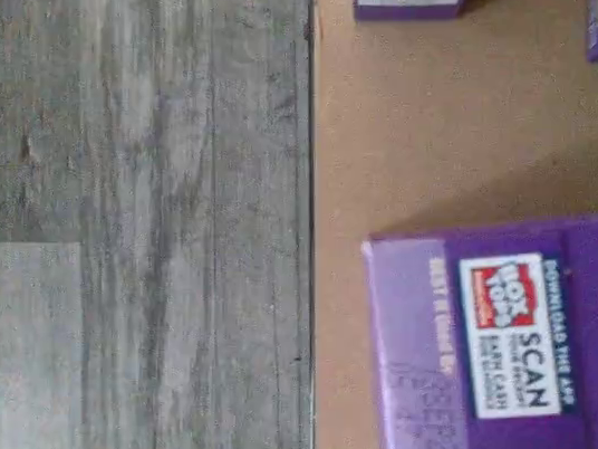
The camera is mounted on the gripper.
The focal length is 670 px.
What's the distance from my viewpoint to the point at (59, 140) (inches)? 15.4 inches.
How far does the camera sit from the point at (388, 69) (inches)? 12.1 inches.
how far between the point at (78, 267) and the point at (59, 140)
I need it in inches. 2.9 inches.
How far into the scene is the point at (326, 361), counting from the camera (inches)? 12.2 inches.
